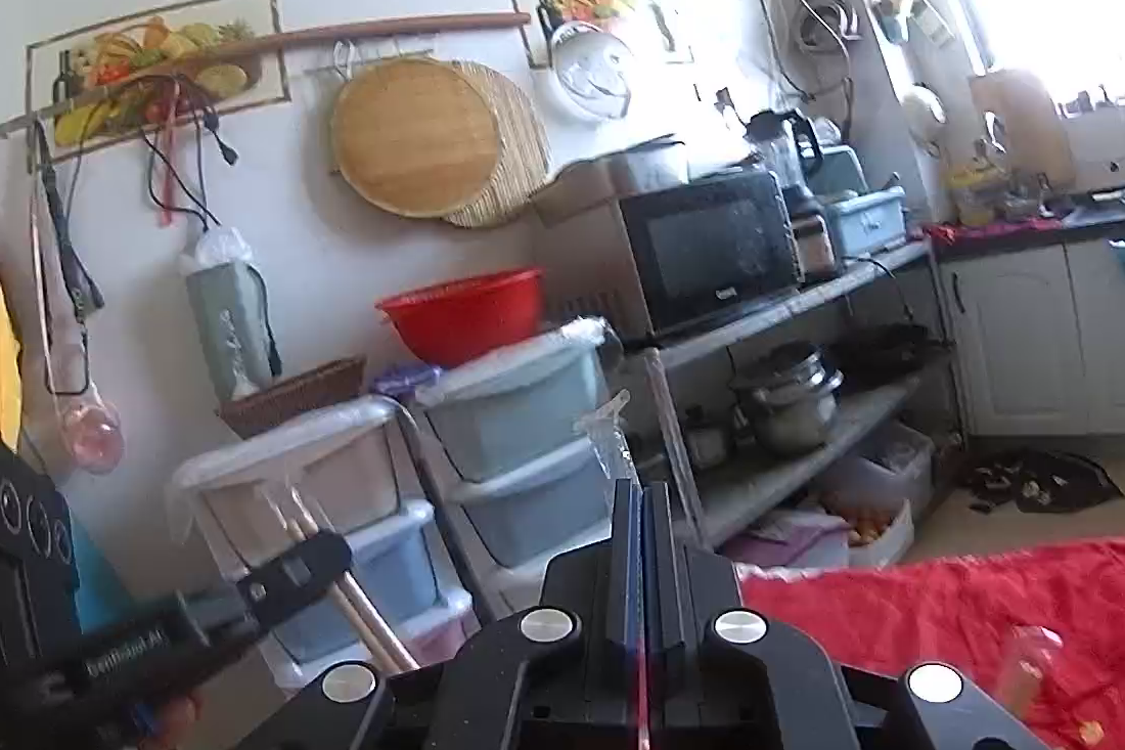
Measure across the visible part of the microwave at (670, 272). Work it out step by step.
True size ≈ 26.7 cm
Opposite edges: (651, 190), (684, 332)
Apparent size = √((684 − 651)² + (332 − 190)²) = 146 px
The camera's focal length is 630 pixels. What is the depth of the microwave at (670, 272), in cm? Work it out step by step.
Depth = focal length × true size / apparent size = 630 × 26.7 / 146 = 115.2 cm
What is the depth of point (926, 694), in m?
0.063
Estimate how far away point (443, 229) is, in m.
1.255
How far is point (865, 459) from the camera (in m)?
1.543
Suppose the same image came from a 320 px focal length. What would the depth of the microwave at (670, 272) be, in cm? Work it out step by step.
Depth = focal length × true size / apparent size = 320 × 26.7 / 146 = 58.5 cm
